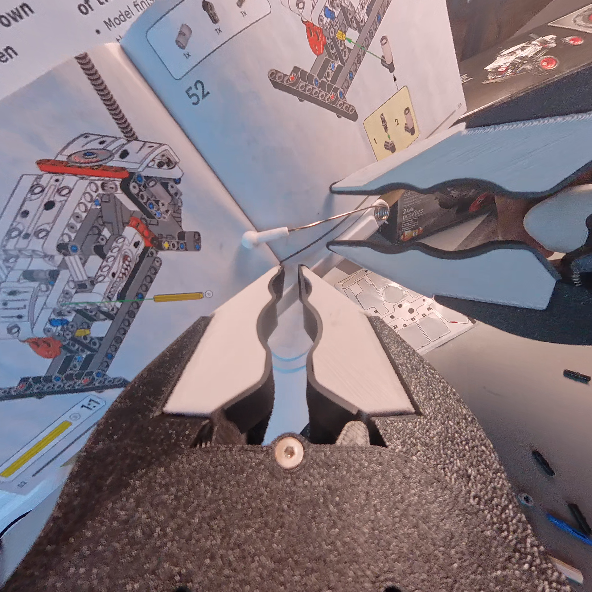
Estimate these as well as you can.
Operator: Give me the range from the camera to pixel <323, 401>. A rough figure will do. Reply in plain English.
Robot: Looks like 7 centimeters.
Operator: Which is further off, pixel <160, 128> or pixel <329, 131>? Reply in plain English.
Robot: Looks like pixel <329, 131>.
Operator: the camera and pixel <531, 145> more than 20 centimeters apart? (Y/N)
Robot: N.
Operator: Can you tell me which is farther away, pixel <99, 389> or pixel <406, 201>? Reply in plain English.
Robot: It's pixel <406, 201>.
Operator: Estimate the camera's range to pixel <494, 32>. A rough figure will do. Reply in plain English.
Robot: About 34 centimeters.
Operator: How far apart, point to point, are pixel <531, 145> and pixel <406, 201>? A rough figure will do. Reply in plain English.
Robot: Looks like 21 centimeters.
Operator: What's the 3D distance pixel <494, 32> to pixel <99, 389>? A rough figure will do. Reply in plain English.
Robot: I'd say 60 centimeters.
